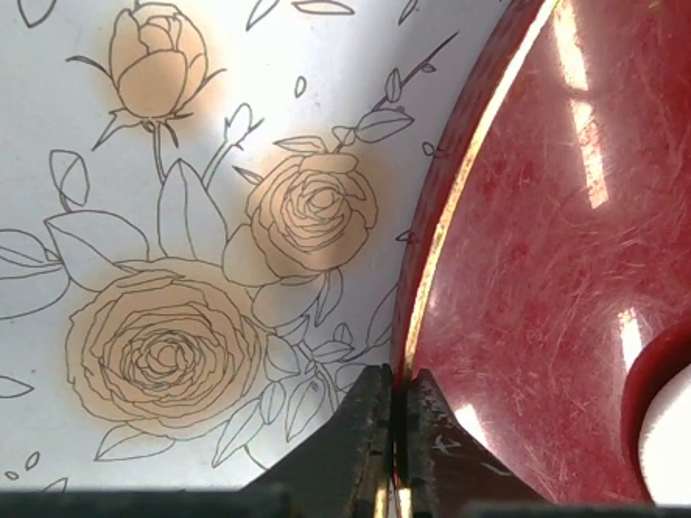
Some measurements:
Q1. Compute the depth of point x=665, y=159 in camera coordinates.
A1. 15.2 centimeters

Q2. Compute the depth of point x=69, y=156 in camera coordinates.
A2. 12.1 centimeters

Q3. Compute the depth of point x=282, y=238 in camera coordinates.
A3. 13.8 centimeters

Q4. Compute the depth of point x=445, y=296 in camera coordinates.
A4. 14.5 centimeters

Q5. Compute the depth of point x=173, y=153 in camera coordinates.
A5. 12.6 centimeters

